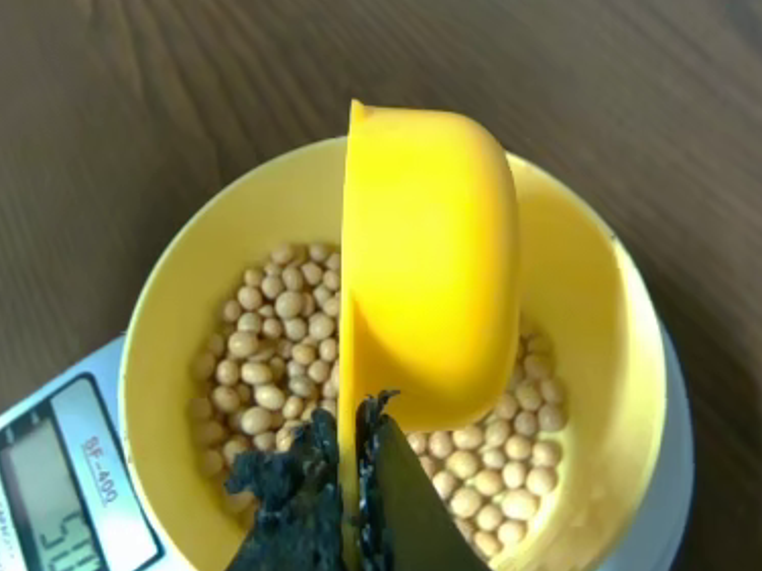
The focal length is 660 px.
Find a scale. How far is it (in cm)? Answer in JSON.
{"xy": [66, 549], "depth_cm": 19.8}
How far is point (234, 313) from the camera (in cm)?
18.3
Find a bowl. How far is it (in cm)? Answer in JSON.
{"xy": [586, 301], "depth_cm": 15.7}
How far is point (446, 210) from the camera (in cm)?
10.5
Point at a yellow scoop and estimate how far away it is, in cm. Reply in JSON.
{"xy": [427, 236], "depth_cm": 10.3}
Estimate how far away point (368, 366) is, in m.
0.10
